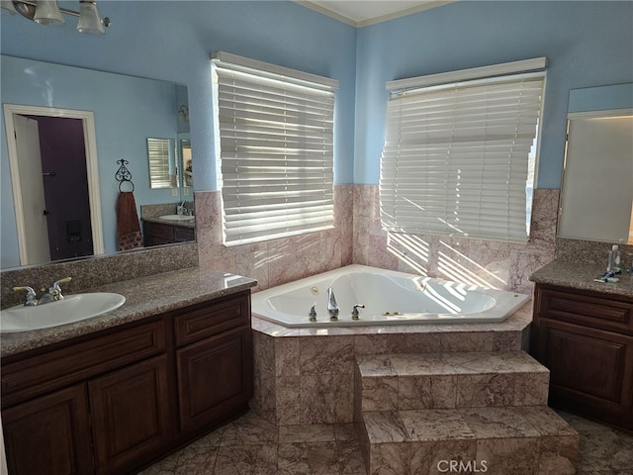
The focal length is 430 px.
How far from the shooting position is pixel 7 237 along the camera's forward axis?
201cm

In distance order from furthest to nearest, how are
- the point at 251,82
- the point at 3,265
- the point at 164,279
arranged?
1. the point at 251,82
2. the point at 164,279
3. the point at 3,265

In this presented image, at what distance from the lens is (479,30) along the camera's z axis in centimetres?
322

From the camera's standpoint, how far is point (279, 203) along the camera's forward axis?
337cm

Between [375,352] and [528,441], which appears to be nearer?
[528,441]

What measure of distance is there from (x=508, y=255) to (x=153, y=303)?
2539 mm

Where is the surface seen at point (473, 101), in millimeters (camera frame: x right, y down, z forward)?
(1192, -1034, 3289)

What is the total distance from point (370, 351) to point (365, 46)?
8.82 ft

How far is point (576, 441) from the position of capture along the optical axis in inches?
82.4

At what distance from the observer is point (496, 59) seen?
125 inches

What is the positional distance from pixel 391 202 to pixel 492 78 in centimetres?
124

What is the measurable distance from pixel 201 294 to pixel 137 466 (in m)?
0.89

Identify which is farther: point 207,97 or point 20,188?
point 207,97

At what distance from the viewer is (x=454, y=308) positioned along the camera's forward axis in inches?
130

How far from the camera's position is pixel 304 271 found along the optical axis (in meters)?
3.68

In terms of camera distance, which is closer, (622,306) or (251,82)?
(622,306)

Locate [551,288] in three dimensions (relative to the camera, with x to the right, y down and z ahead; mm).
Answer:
(1399, 303, 2576)

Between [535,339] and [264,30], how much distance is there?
277 centimetres

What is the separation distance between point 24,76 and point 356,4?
246cm

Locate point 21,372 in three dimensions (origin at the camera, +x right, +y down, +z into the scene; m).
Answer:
(-1.11, 0.51, 1.63)

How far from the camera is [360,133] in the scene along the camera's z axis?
397cm

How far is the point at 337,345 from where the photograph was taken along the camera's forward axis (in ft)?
8.24

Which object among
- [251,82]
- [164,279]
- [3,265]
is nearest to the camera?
[3,265]
